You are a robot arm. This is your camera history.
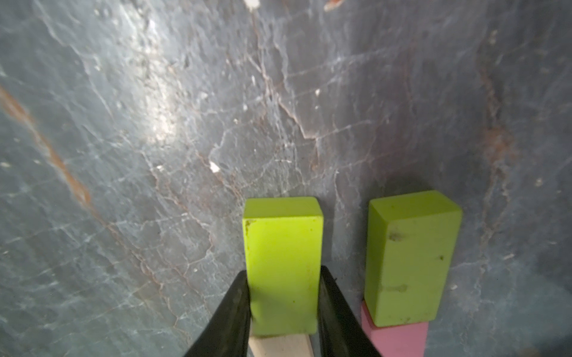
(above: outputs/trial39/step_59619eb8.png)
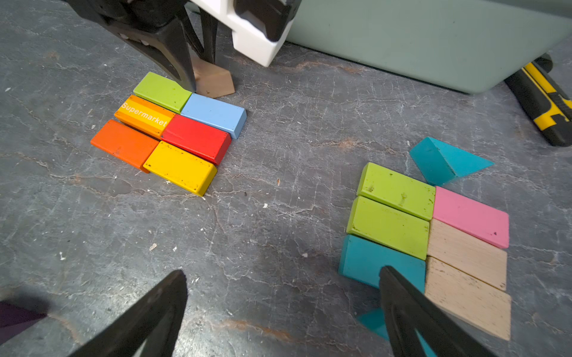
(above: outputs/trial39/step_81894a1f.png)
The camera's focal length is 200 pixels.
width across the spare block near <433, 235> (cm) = 3.0
